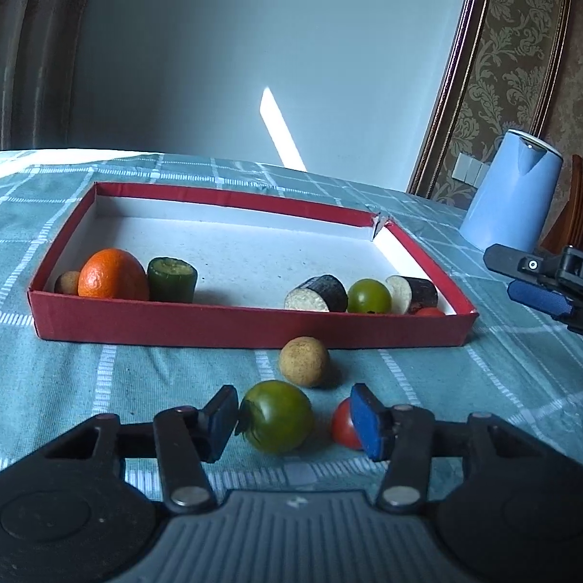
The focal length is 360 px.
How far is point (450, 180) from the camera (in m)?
1.011
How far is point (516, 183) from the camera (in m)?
0.484
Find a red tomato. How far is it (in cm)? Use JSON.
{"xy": [343, 430], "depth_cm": 15.9}
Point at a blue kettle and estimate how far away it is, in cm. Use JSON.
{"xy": [512, 201], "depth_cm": 49.6}
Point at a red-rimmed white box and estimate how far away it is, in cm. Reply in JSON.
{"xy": [252, 247], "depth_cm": 31.5}
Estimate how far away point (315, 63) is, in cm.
90.9
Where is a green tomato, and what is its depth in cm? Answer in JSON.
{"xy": [278, 412], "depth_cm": 14.3}
